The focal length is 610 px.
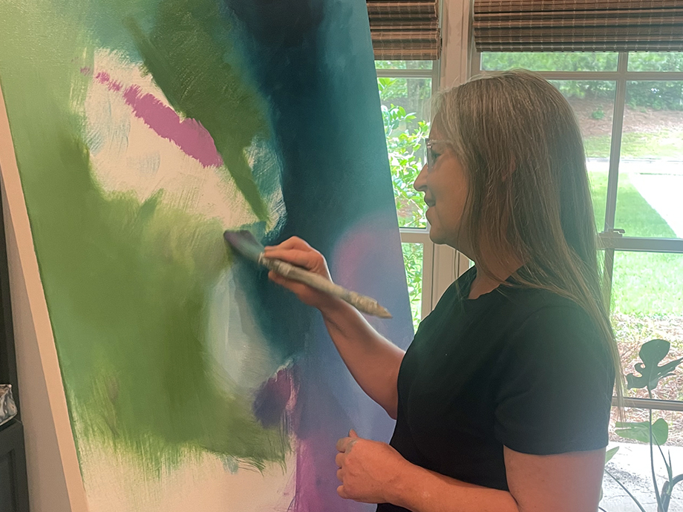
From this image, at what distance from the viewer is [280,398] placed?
97cm

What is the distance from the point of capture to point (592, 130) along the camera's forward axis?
1864 mm

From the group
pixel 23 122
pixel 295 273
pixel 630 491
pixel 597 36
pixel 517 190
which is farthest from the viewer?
pixel 630 491

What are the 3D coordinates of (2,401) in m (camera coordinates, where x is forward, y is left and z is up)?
(1.59, 0.89, -0.38)

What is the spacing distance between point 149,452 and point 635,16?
1.57 metres

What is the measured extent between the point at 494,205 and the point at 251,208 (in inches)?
14.0

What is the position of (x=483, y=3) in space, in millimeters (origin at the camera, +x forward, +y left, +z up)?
(1674, -389, 691)

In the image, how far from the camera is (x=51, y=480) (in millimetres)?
1771

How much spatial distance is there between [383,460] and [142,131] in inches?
21.2

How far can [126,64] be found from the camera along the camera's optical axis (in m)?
0.71

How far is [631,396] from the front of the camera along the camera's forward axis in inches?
76.6

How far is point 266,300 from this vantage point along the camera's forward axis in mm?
929

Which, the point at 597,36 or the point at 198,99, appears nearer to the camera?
the point at 198,99

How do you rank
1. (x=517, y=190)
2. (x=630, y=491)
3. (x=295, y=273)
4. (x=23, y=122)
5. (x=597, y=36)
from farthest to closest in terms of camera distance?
(x=630, y=491) → (x=597, y=36) → (x=295, y=273) → (x=517, y=190) → (x=23, y=122)

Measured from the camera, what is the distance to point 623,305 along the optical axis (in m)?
1.93

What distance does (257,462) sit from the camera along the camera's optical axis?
913 mm

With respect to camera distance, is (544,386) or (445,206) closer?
(544,386)

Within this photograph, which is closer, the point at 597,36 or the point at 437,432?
the point at 437,432

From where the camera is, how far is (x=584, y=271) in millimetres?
782

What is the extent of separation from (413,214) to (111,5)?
4.66 feet

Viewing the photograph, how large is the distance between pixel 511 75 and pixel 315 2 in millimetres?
436

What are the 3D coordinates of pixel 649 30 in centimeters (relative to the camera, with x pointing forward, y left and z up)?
(160, -81, 59)

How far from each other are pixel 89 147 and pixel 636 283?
5.67 ft
